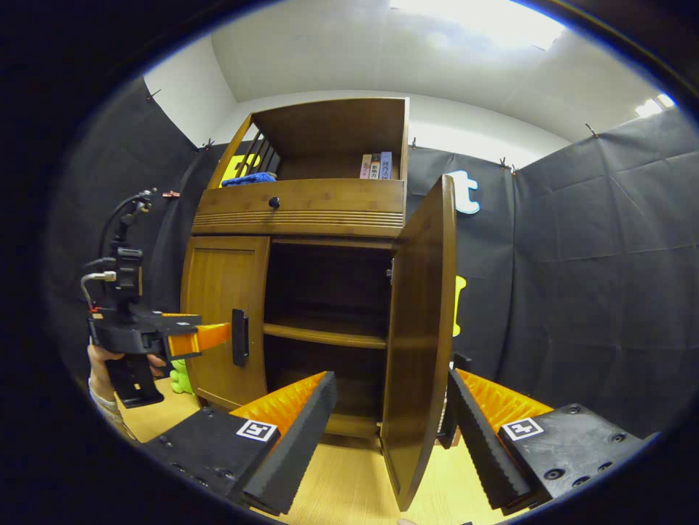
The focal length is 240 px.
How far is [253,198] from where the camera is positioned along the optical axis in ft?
1.737

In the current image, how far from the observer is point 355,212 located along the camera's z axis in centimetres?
47.8

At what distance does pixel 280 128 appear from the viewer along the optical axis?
2.544ft

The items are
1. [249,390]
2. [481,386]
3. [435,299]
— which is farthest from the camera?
[249,390]

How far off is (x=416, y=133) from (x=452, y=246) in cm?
157.5

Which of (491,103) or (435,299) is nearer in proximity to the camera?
(435,299)

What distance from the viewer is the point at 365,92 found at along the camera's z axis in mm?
1513

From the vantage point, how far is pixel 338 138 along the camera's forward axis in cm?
82.1

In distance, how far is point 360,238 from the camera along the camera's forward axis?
0.472 meters

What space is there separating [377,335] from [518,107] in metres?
2.423

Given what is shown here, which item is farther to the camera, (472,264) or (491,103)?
(491,103)

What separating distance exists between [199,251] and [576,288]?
4.032 ft

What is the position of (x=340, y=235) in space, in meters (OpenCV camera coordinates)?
(-0.020, -0.062, 0.478)

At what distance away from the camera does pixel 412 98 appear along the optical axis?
1.460 metres

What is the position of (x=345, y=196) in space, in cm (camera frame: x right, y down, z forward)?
(-1.2, -16.3, 49.1)

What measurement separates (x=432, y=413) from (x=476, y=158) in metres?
1.391

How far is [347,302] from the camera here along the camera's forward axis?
785 millimetres

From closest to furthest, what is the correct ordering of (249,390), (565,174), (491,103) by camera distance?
(249,390) → (565,174) → (491,103)

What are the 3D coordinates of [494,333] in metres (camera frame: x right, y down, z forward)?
(0.670, 0.384, 0.891)

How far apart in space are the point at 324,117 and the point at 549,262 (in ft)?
3.660

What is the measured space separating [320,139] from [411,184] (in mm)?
492

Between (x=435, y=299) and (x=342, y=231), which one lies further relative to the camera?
(x=342, y=231)

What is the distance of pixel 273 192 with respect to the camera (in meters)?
0.524
